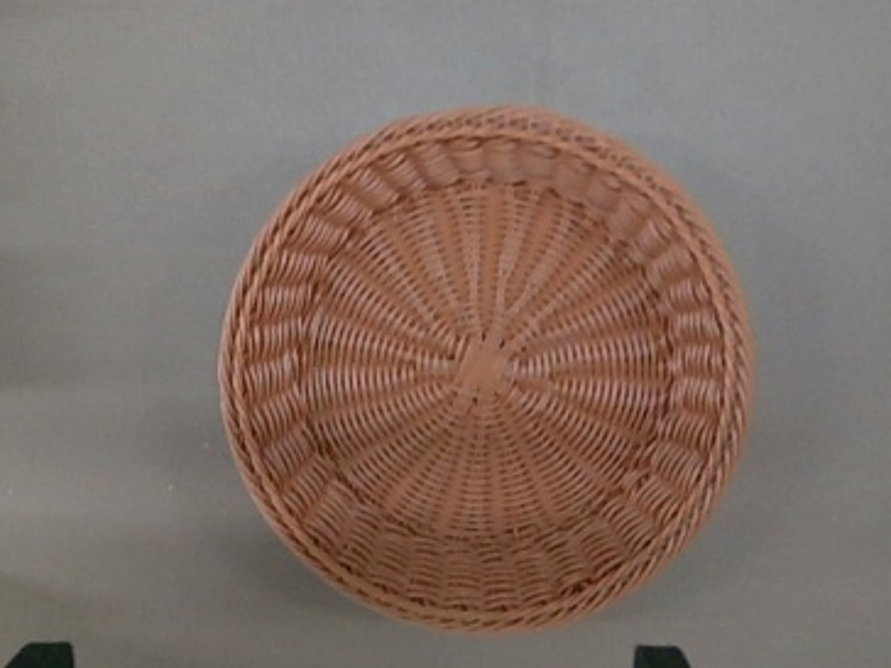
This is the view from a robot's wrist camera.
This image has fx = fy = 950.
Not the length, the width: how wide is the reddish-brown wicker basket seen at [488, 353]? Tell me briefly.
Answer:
I'd say 0.286 meters.
